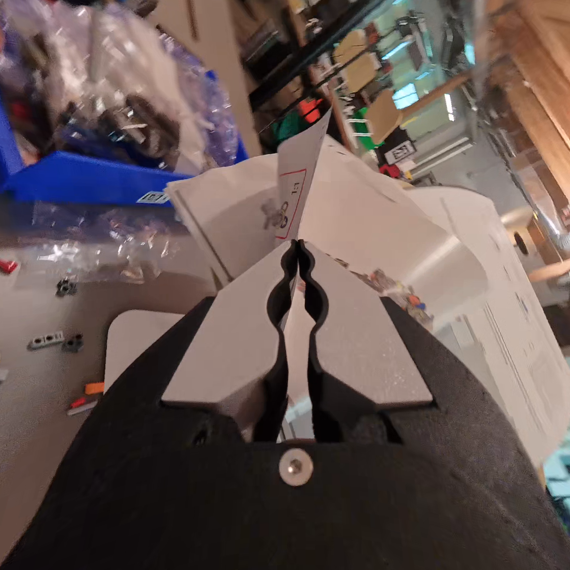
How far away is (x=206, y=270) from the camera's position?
1.478 ft

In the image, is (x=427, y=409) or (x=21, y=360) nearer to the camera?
(x=427, y=409)

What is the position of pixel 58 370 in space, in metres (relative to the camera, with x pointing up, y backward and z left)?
(-0.075, -0.274, 0.203)

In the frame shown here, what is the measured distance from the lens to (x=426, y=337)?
0.079 m

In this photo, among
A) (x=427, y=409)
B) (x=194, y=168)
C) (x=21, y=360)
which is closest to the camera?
(x=427, y=409)

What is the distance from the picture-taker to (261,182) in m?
0.278

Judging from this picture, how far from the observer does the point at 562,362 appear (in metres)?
0.356

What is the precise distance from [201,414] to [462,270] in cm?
25.4

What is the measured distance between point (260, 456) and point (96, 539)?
0.99 inches

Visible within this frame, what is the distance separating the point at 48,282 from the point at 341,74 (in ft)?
8.285

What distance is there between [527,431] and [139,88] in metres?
0.509

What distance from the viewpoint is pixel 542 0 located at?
3.456m

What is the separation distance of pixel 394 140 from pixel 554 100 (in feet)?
12.013

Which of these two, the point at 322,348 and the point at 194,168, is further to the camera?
the point at 194,168

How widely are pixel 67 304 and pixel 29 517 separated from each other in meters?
0.168

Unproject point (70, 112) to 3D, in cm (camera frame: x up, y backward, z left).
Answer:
(16.4, -27.1, 20.0)

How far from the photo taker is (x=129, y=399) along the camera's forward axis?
2.65 inches

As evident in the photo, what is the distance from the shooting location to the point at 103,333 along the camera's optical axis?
312 millimetres

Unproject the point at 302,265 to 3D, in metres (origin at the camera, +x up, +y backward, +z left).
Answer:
(0.009, -0.124, -0.008)

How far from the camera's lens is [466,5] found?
4.401 m

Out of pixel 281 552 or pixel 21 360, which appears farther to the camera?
pixel 21 360

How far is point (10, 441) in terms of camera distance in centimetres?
23.8

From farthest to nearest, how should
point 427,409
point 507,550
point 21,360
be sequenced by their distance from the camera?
point 21,360, point 427,409, point 507,550
